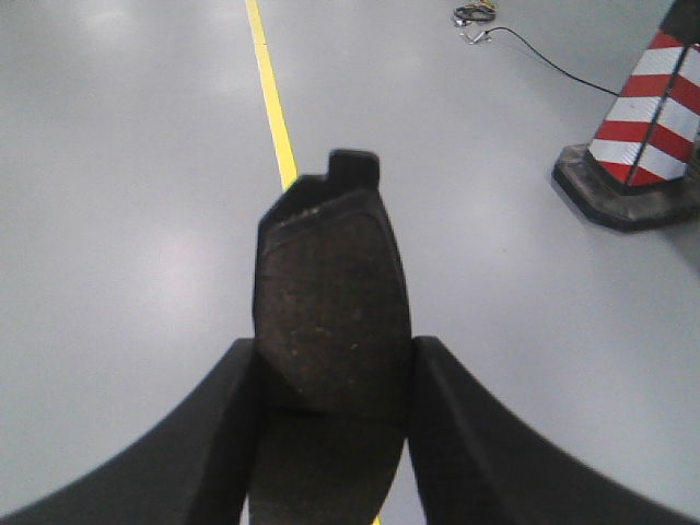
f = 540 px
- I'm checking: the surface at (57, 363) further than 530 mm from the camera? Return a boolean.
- true
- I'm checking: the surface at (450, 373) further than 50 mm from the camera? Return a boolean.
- true
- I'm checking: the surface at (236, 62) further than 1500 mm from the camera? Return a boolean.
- true
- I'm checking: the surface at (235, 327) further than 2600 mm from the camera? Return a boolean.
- false
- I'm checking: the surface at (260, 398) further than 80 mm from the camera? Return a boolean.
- true
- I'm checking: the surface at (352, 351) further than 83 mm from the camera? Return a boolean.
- true
